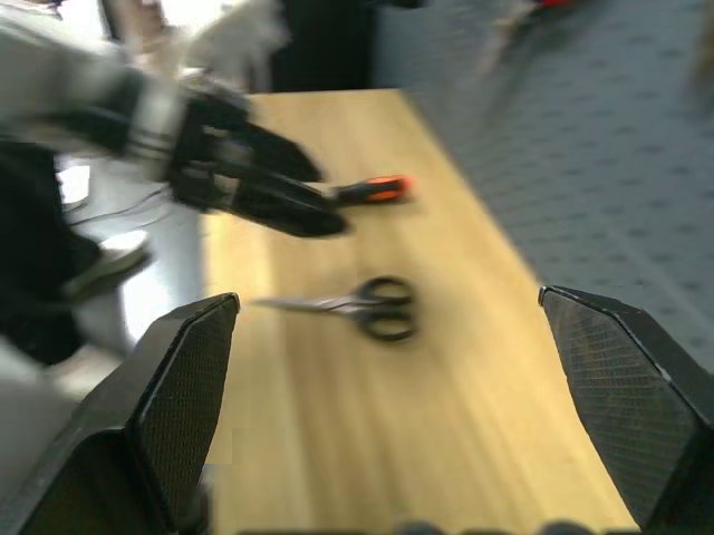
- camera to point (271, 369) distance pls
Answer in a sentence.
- The camera is separated from point (271, 369) by 32.4 cm.
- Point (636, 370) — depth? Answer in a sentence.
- The camera is separated from point (636, 370) by 7.1 cm.
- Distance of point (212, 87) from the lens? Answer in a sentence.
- Point (212, 87) is at a depth of 22.2 cm.
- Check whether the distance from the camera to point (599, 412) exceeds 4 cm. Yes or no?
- Yes
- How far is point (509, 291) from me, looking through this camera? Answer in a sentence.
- Point (509, 291) is at a depth of 38.6 cm.
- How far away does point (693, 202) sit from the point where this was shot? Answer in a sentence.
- Point (693, 202) sits 24.7 cm from the camera.
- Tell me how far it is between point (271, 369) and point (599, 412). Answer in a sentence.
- Going straight from point (271, 369) to point (599, 412) covers 26.8 cm.
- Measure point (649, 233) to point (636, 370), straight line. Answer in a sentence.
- Going straight from point (649, 233) to point (636, 370) covers 25.4 cm.
